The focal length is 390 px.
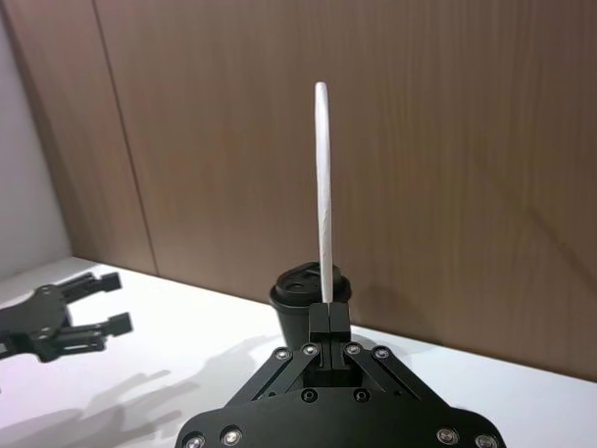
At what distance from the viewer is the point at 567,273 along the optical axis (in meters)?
0.35

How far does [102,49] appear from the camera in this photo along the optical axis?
1.900 ft

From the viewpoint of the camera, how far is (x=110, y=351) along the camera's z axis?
493 millimetres

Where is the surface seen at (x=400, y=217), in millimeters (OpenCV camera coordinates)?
(112, -8, 422)

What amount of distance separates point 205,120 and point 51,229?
0.56 meters

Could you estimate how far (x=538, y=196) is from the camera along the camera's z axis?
1.131ft

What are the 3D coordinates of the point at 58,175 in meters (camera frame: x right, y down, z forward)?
(-0.479, -0.096, 0.770)

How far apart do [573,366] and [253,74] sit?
46.7 cm

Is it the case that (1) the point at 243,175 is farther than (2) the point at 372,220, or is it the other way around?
(1) the point at 243,175

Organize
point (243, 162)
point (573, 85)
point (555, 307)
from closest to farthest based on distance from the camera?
point (573, 85) < point (555, 307) < point (243, 162)

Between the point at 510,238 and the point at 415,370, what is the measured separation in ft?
0.55

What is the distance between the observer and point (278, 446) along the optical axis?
10.0cm

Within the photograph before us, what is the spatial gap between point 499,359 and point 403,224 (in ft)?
0.59

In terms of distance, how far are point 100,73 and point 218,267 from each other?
35.3 cm

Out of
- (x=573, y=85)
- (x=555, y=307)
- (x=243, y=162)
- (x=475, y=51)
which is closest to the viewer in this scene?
(x=573, y=85)

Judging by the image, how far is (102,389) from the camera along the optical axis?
1.391ft

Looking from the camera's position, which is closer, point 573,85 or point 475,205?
point 573,85

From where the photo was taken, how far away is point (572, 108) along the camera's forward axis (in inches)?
12.26

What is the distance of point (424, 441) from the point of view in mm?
99

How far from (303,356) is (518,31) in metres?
0.33

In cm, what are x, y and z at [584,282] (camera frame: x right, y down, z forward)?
(26.4, 5.4, 34.7)

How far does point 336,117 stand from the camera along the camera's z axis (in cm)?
42.3

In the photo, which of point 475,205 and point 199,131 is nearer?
point 475,205
